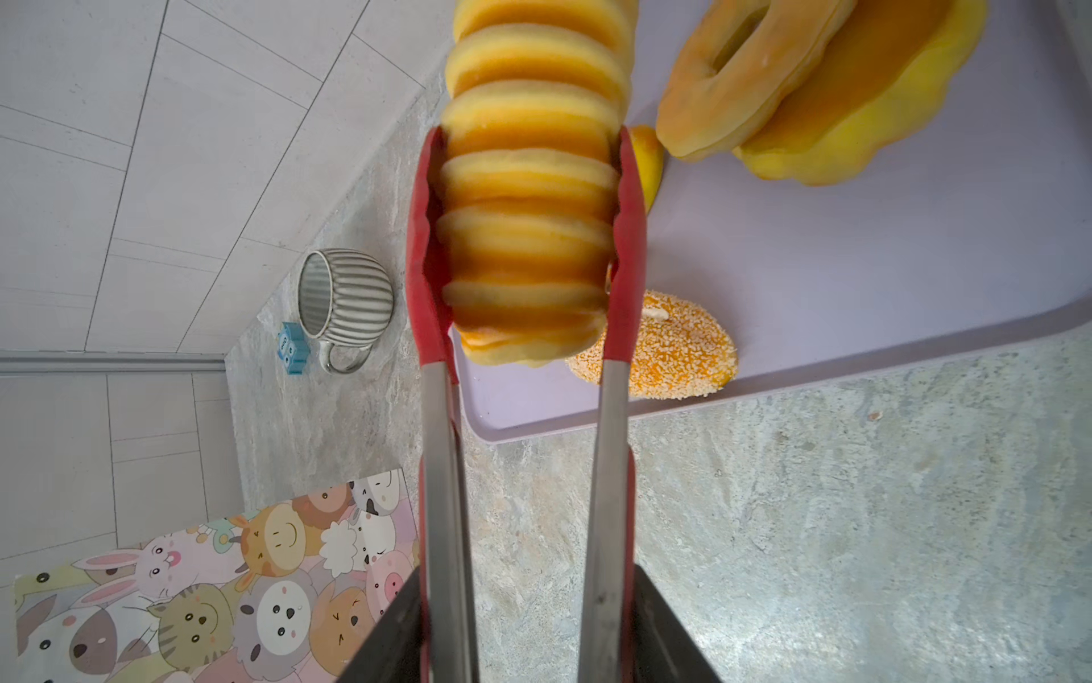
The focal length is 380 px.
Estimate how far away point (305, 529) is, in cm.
34.9
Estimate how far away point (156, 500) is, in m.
0.70
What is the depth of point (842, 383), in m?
0.21
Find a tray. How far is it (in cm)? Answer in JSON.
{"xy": [934, 259], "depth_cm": 18.6}
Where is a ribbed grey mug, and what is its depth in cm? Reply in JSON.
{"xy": [343, 292], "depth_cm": 38.6}
